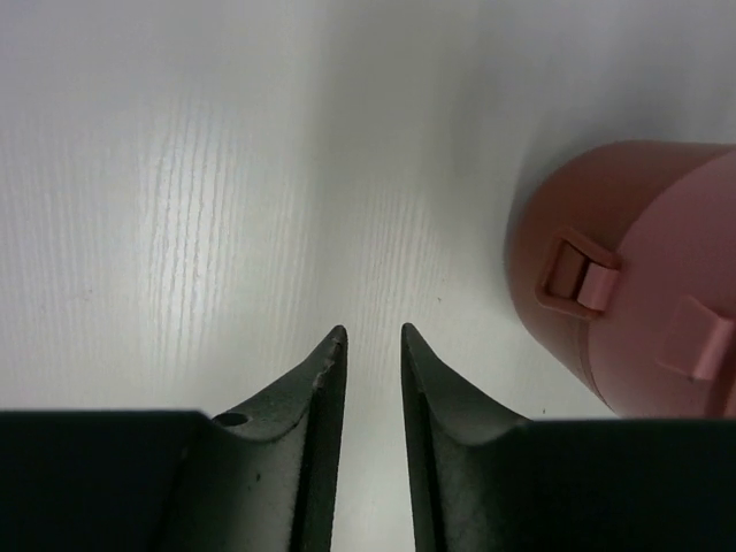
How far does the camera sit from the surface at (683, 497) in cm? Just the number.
3.0

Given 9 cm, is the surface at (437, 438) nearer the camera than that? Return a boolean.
True

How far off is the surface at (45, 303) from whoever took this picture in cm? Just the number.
24.2

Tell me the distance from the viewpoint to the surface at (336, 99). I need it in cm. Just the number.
24.0

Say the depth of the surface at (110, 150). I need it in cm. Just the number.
22.5

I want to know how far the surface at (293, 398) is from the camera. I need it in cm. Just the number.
8.6

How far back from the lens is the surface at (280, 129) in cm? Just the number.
23.9

